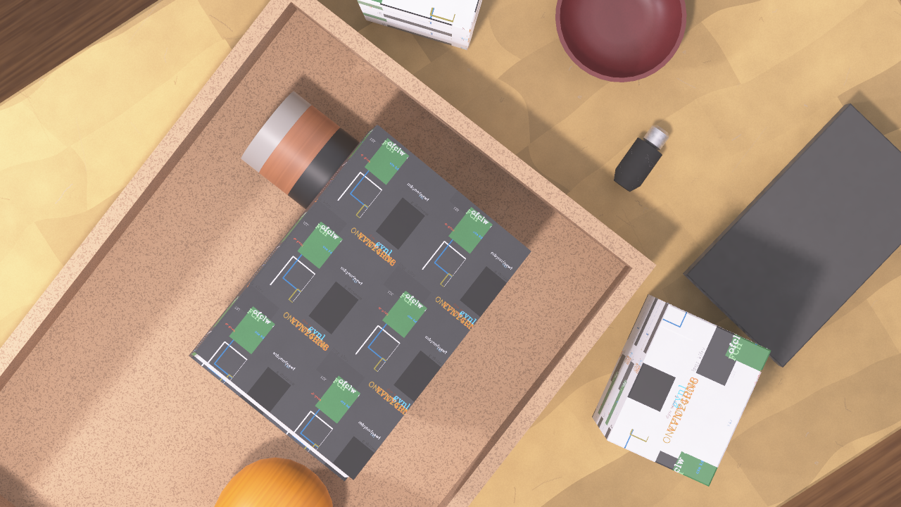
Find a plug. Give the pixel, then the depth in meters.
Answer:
(640, 158), 1.856 meters

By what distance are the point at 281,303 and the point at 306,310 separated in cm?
1.7

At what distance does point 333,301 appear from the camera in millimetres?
1764

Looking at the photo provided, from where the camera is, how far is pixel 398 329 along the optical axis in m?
1.771

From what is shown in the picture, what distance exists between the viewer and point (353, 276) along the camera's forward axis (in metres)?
1.768

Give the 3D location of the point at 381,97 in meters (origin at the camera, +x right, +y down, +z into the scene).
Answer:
(-0.046, -0.104, 1.872)

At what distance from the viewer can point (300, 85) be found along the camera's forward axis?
6.142 ft

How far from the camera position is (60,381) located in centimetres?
187.6

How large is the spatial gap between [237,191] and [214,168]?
0.071ft

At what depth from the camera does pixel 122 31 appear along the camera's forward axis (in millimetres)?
1874

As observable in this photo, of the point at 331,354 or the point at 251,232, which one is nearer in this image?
the point at 331,354

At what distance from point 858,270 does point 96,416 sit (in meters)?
0.516

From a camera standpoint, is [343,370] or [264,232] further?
[264,232]

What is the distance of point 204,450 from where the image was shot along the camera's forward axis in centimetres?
187.7

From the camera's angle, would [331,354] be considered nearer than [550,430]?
Yes

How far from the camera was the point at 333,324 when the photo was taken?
1762mm

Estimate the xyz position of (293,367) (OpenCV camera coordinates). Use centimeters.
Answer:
(-9.8, 7.2, 175.4)

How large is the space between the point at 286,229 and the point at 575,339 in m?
0.212
